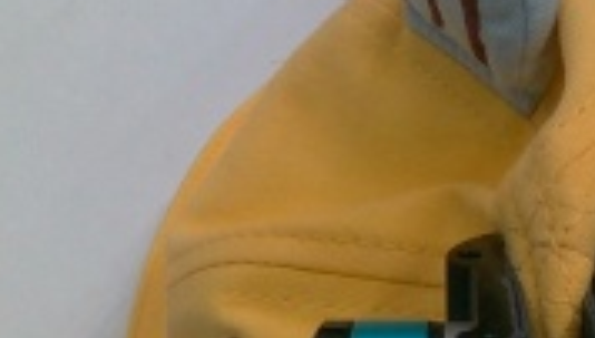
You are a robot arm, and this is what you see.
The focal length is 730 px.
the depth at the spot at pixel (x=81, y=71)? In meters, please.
0.276 m.

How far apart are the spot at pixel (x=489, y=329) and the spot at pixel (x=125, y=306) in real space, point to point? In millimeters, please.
170 mm.

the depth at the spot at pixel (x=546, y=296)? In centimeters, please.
8.9 cm.

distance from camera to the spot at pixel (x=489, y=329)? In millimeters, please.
81 mm.

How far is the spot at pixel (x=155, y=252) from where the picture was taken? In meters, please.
0.232 m.

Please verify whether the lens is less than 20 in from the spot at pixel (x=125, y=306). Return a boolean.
True

